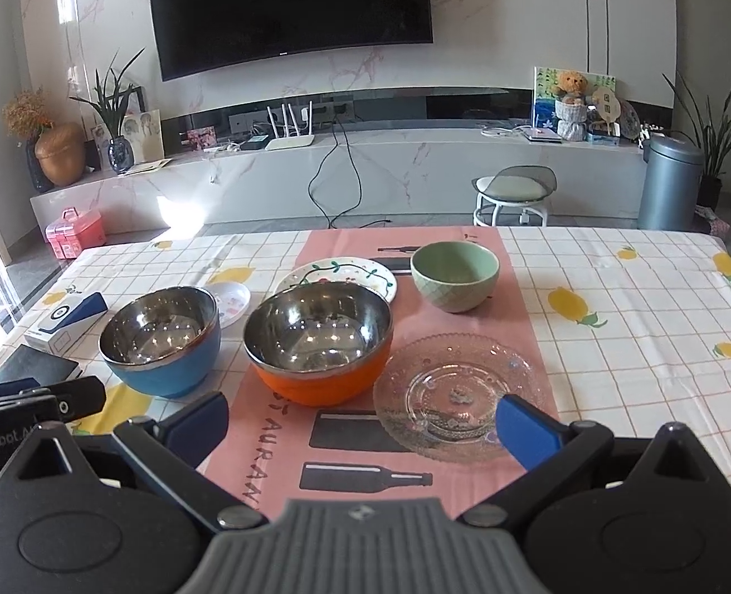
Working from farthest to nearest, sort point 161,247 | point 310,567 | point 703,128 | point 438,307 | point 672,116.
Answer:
point 672,116
point 703,128
point 161,247
point 438,307
point 310,567

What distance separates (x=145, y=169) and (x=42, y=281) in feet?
2.386

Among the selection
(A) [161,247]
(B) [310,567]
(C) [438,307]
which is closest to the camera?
(B) [310,567]

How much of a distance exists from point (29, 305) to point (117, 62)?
47.57 inches

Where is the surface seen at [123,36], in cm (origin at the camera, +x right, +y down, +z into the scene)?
(-114.9, -124.2, 145.3)

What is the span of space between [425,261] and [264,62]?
1520 mm

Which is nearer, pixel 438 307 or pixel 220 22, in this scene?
pixel 438 307

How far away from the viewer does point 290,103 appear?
1.606 meters

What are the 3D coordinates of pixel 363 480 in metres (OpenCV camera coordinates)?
(-0.001, 0.134, 0.285)

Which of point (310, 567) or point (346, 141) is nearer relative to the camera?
point (310, 567)

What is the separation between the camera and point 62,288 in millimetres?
576

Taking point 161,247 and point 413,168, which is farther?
point 413,168

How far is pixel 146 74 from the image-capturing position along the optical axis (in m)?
1.575

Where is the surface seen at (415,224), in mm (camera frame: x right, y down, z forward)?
(188, -270, 1545)

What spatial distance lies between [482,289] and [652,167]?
4.464 ft

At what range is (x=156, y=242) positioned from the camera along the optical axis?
0.676 meters

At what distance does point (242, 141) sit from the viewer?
1.679 metres

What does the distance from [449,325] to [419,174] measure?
1.203 meters

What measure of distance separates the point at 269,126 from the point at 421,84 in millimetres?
669

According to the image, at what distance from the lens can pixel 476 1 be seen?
1304 millimetres

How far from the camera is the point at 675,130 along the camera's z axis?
56.19 inches

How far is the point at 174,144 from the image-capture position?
5.812ft

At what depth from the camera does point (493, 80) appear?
1493 millimetres
